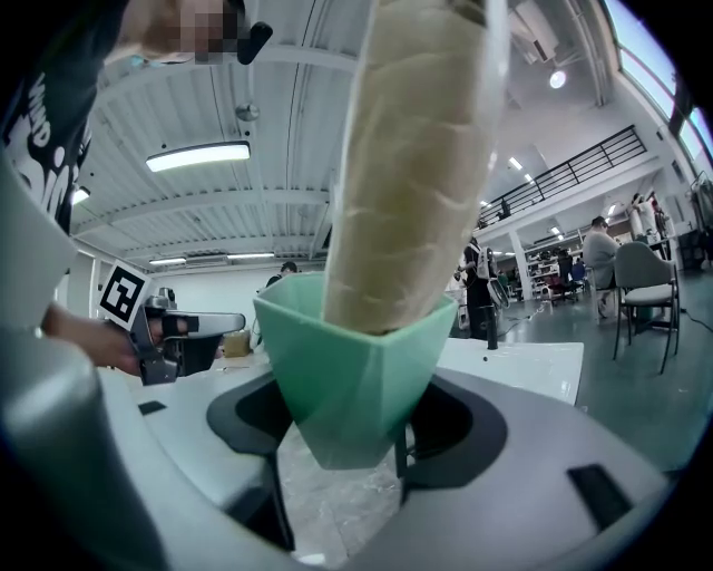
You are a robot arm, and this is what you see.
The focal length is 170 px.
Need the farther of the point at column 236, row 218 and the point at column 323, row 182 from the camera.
the point at column 236, row 218

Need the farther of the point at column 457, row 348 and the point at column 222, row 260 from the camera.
the point at column 222, row 260

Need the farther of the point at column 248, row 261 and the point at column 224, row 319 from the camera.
the point at column 248, row 261

